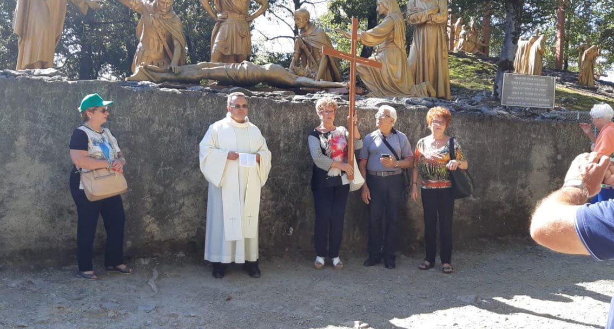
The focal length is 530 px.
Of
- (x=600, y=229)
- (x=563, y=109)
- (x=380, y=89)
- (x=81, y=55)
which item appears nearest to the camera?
(x=600, y=229)

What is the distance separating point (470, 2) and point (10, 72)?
11.4m

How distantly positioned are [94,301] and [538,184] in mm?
5435

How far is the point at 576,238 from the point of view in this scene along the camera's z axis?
154cm

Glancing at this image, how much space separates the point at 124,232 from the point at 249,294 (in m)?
1.41

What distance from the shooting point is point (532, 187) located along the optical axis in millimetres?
6807

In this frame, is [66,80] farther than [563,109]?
No

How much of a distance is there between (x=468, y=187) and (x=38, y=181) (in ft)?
13.2

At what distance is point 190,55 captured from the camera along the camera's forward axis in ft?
58.3

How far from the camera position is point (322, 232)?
208 inches

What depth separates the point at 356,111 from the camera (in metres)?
5.88

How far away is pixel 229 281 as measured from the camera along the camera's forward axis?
471 cm

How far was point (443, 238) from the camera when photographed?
5.36 metres

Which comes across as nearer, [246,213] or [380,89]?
[246,213]

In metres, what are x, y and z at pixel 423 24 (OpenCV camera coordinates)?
(2.03, -2.43, 9.25)

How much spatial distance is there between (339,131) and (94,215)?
242cm

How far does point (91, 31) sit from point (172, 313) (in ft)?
50.0

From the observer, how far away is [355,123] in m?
5.55

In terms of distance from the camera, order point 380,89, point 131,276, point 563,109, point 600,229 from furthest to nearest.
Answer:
point 563,109 → point 380,89 → point 131,276 → point 600,229

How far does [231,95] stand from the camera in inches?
191

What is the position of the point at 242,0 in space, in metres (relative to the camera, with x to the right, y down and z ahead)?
(-1.07, -2.70, 8.72)

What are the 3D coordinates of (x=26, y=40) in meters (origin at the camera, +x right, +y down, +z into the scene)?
(-3.90, -1.72, 7.32)

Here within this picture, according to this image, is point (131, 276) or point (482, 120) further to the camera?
point (482, 120)
